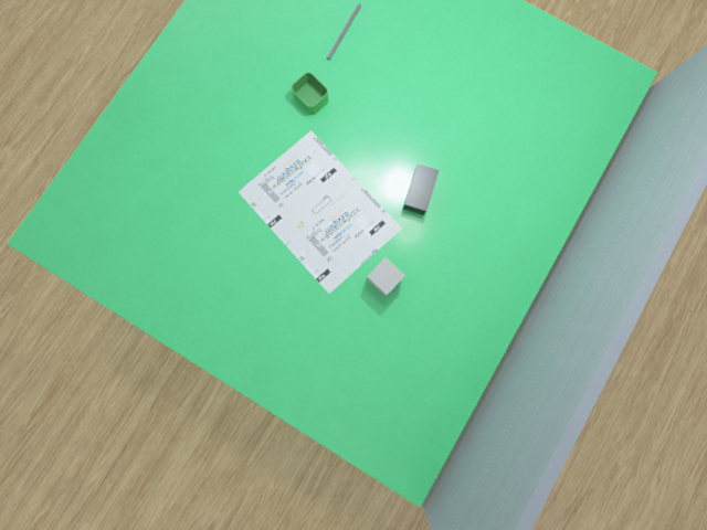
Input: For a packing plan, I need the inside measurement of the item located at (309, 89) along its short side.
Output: Roughly 2.2 in.
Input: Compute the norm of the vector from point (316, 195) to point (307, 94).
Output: Roughly 9.3 in.
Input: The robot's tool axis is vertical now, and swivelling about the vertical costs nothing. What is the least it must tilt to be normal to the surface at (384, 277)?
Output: Roughly 0 deg.
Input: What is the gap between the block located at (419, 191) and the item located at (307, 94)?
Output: Roughly 9.7 in.
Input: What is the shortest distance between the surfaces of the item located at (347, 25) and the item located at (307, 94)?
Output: Roughly 2.5 in.
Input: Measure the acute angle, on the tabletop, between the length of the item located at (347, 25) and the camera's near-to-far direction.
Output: Roughly 25 deg.
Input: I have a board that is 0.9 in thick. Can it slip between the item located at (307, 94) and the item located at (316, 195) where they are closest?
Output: Yes.
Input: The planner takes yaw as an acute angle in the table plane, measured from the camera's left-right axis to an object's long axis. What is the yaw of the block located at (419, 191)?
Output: Roughly 72 deg.
